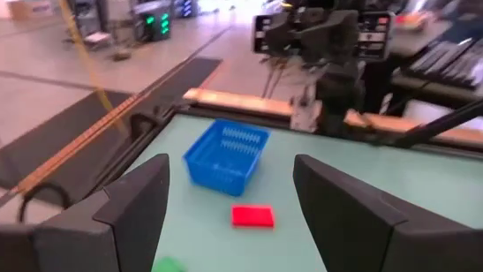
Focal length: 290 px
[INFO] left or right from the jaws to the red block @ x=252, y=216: Right
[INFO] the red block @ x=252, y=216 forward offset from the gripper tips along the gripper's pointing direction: 0.248 m
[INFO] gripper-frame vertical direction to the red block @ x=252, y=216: Down
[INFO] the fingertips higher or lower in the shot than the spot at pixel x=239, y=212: Higher
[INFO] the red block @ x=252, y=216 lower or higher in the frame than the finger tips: Lower
